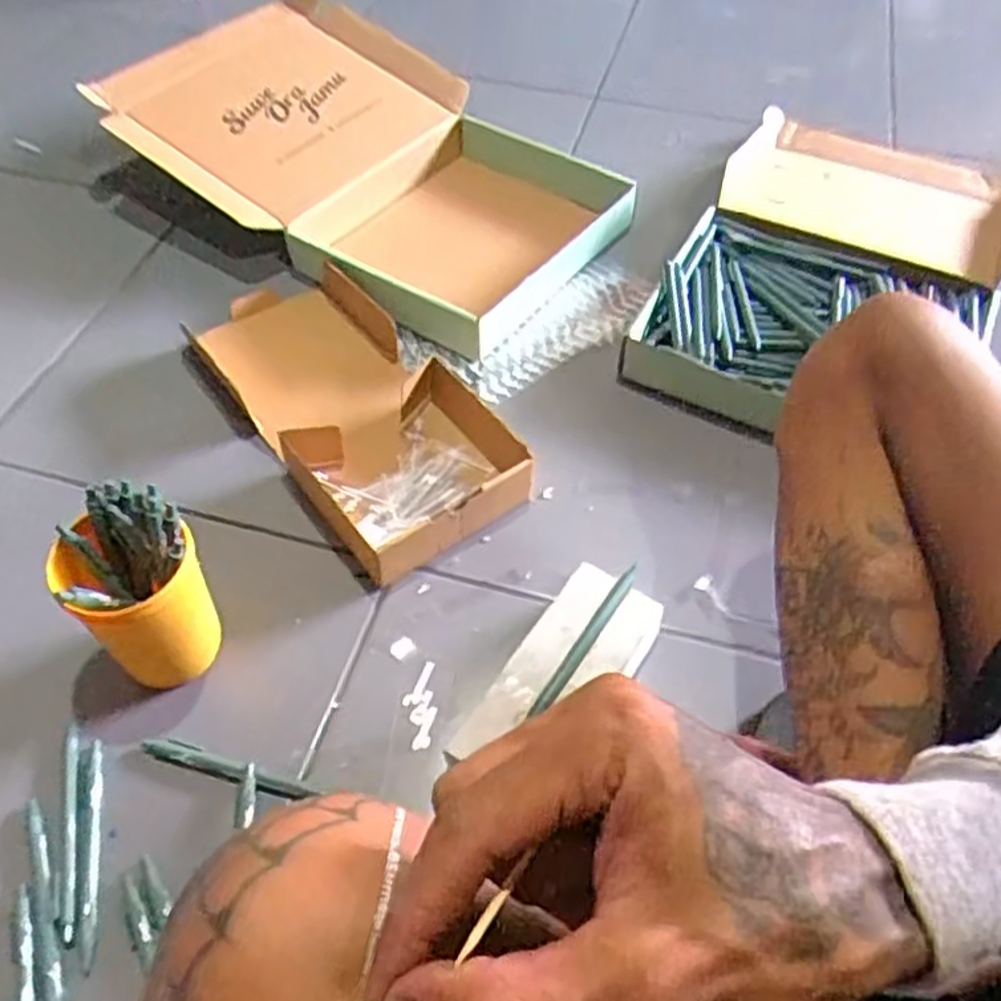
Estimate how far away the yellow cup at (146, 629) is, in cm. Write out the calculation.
Opposite edges: (50, 593), (211, 594)
True size: about 11.4 cm
Size in the image = sqrt((211 - 50)^2 + (594 - 593)^2) = 161 px
Focal length: about 840 px
Distance = focal length * true size / size in the image = 840 * 11.4 / 161 = 59.5 cm
